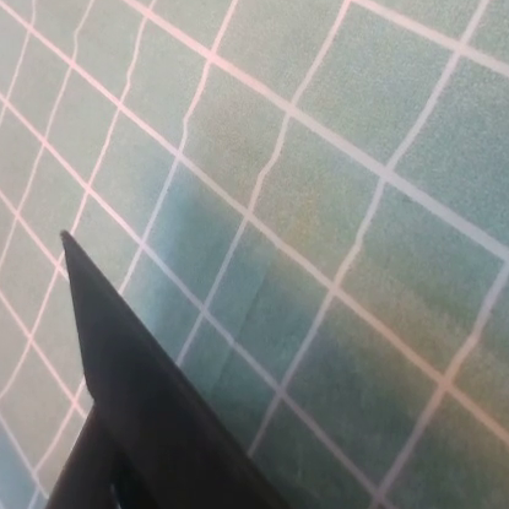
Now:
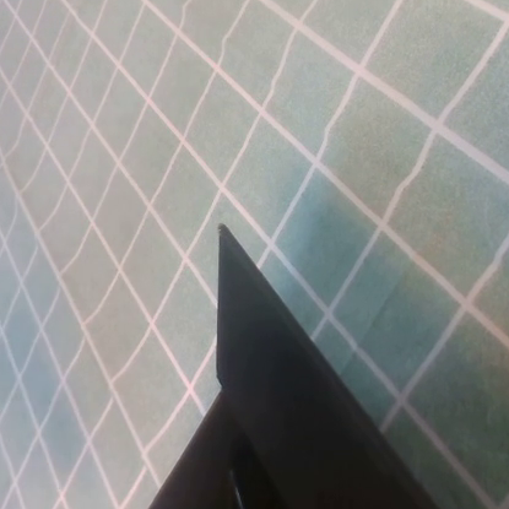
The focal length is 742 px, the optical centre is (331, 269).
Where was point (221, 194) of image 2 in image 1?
[88, 196]
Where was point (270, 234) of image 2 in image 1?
[140, 234]
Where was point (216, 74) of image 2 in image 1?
[71, 69]
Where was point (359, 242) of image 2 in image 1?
[228, 234]
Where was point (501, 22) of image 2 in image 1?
out of view
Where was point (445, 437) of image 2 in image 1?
[324, 424]
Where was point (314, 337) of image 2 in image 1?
[190, 339]
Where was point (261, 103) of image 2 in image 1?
[119, 97]
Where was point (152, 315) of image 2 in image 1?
[30, 330]
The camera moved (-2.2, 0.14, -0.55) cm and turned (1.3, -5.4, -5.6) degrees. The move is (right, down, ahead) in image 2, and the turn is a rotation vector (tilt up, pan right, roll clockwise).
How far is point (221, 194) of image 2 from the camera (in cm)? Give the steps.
Same point in image 1: (88, 196)
Lens distortion: small
Without the rotation = (88, 196) rotated by (-1.3, 5.4, 5.6) degrees = (171, 195)
Shift in x = 171 − 221 = -50 px
Pixels from centre = 171 − 331 = -160 px
Depth = (focal length × move right − pixels from centre × move ahead) / shift = (742 × (-2.2) − (-160) × (-0.55)) / (-50) = (-1632.4 − 88) / (-50) = -1720.4 / (-50) = 34.4 cm
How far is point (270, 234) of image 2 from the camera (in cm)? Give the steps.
Same point in image 1: (140, 234)
Lens distortion: small
Without the rotation = (140, 234) rotated by (-1.3, 5.4, 5.6) degrees = (216, 237)
Shift in x = 216 − 270 = -54 px
Pixels from centre = 216 − 331 = -115 px
Depth = (focal length × move right − pixels from centre × move ahead) / shift = (742 × (-2.2) − (-115) × (-0.55)) / (-54) = (-1632.4 − 63.25) / (-54) = -1695.65 / (-54) = 31.4 cm
